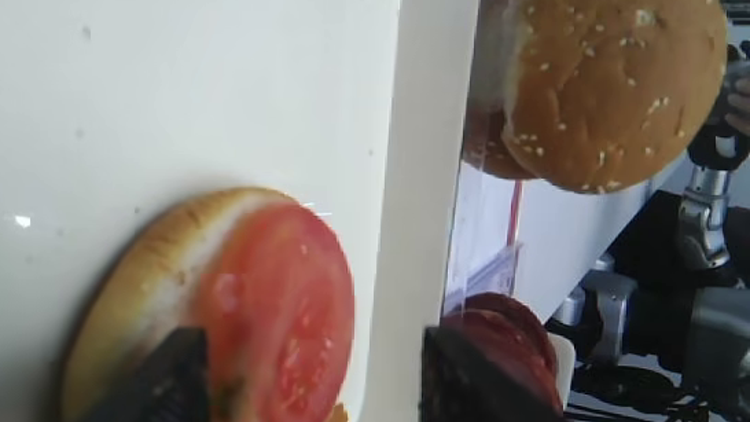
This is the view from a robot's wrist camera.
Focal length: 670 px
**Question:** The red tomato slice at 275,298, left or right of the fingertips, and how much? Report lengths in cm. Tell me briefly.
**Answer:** Around 0.9 cm to the left.

